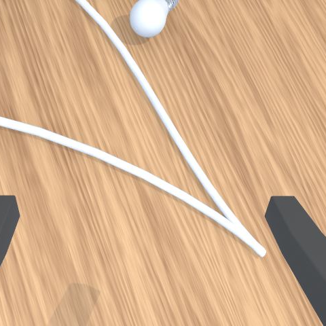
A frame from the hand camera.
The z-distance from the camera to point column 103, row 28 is 25 centimeters.
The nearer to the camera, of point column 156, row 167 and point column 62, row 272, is point column 62, row 272.
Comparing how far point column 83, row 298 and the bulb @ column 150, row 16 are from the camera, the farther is the bulb @ column 150, row 16.
